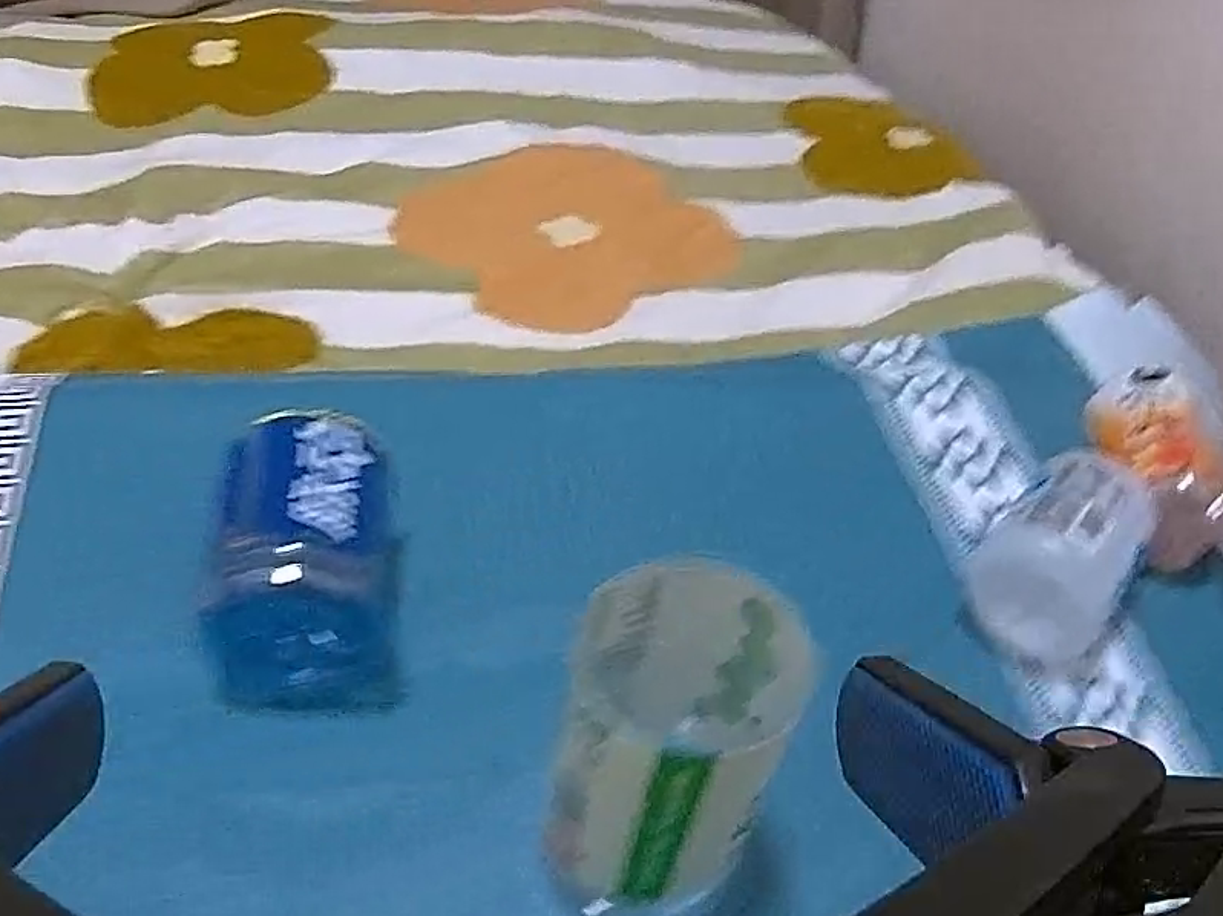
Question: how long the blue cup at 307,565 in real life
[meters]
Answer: around 0.106 meters

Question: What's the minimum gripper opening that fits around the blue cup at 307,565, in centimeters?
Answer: around 6.4 centimeters

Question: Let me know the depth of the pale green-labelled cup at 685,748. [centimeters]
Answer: around 26.1 centimeters

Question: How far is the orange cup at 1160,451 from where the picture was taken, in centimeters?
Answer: around 42.5 centimeters

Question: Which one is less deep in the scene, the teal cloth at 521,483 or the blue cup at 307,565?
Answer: the blue cup

